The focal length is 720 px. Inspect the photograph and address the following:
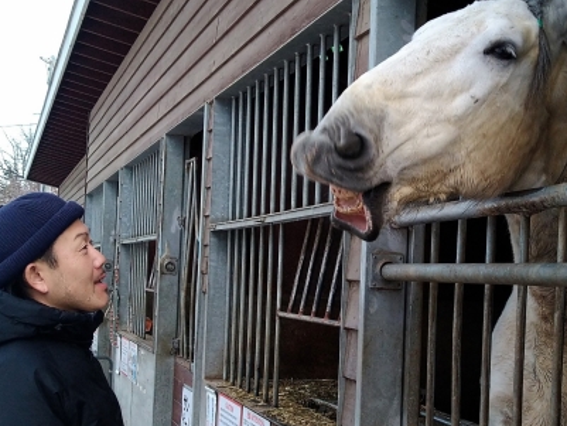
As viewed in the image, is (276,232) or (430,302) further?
(276,232)

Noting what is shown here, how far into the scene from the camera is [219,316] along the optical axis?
16.2ft

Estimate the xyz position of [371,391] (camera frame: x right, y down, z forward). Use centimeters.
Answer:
(35, 70, 281)

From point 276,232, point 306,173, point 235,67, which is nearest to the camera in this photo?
point 306,173

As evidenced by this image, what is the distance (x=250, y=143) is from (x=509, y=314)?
275cm

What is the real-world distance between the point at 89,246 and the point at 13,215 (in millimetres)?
252

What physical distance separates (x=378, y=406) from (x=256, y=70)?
2.40m

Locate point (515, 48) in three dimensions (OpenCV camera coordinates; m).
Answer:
(0.67, -0.47, 2.12)

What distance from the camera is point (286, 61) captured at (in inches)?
166

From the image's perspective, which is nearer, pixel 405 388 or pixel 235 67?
pixel 405 388

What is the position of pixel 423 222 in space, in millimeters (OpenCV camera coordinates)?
(500, 36, 2580)

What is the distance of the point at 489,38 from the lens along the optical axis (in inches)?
82.6

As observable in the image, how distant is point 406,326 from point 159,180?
494 centimetres

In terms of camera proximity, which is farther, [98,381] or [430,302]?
[430,302]

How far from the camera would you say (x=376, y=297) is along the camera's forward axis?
2860mm

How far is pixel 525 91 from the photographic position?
85.3 inches

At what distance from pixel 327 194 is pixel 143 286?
3.63 meters

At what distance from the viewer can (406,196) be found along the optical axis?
81.8 inches

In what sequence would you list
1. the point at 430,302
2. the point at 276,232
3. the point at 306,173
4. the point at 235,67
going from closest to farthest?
1. the point at 306,173
2. the point at 430,302
3. the point at 235,67
4. the point at 276,232

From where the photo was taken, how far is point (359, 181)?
2.02m

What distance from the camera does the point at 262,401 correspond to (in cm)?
429

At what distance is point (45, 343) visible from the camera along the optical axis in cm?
205

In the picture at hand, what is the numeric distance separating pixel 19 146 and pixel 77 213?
52377 millimetres
